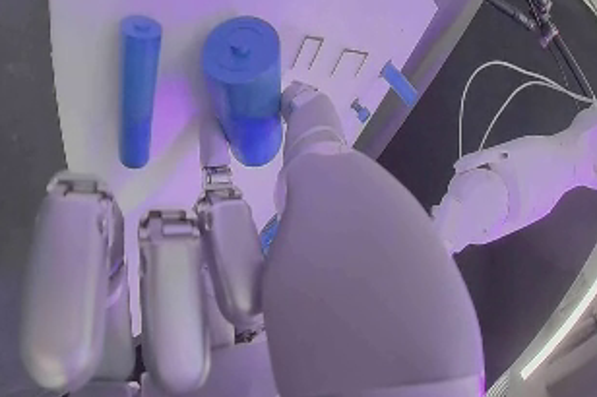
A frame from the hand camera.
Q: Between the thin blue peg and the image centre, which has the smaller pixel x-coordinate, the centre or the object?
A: the object
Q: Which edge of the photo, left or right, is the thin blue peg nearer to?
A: left
